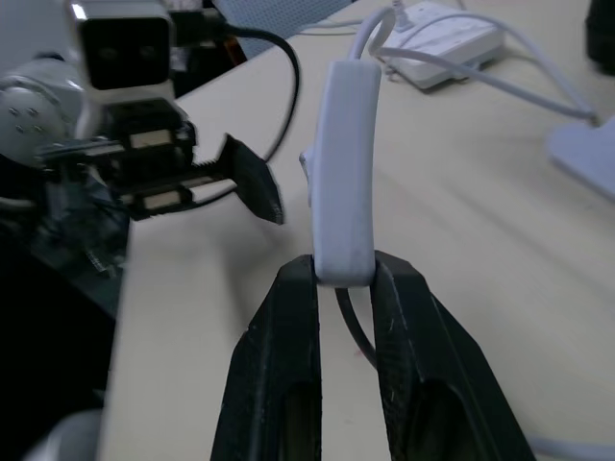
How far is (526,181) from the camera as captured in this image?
0.799 feet

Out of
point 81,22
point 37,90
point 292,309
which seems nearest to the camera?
point 292,309

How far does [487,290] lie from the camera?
0.203 meters

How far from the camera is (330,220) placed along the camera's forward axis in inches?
3.49

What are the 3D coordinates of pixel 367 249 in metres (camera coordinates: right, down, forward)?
(0.015, 0.004, 0.087)

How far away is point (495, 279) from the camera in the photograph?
206mm

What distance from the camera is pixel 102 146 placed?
0.640 ft

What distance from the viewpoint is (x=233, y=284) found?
0.281 meters

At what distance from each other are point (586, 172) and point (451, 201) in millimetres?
77

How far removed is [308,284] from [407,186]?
222mm

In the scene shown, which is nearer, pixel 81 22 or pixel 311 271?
pixel 311 271

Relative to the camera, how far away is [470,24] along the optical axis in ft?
1.122

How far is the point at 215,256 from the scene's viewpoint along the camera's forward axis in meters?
0.309

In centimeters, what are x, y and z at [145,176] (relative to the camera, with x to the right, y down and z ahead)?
(-9.0, -3.1, 21.6)

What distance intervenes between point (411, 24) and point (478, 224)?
265mm

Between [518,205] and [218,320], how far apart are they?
0.689 feet

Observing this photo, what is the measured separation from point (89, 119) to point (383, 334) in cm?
20.5

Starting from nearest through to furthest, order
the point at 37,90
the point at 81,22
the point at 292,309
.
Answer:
the point at 292,309 → the point at 81,22 → the point at 37,90

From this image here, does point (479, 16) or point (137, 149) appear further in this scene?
point (479, 16)

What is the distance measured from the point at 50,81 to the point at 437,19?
1.119 feet

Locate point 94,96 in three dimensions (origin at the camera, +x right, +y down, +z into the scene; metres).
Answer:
(-0.108, -0.069, 0.195)

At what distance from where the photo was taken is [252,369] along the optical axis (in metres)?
0.062

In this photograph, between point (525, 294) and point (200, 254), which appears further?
point (200, 254)
